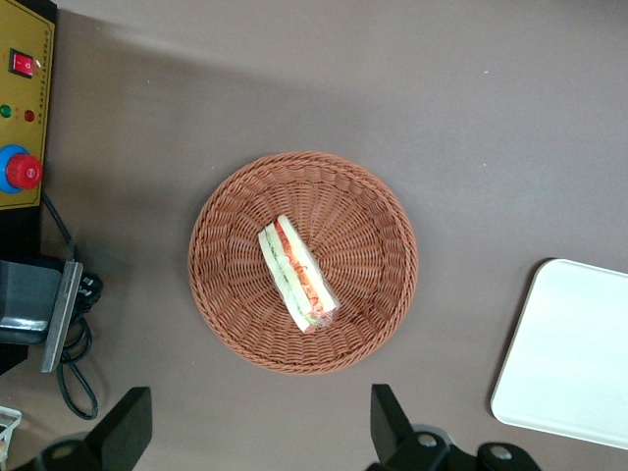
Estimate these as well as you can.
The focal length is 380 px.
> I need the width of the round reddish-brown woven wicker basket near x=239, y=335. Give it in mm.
291 millimetres.
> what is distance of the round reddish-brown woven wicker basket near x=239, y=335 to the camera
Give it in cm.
51.9 centimetres.
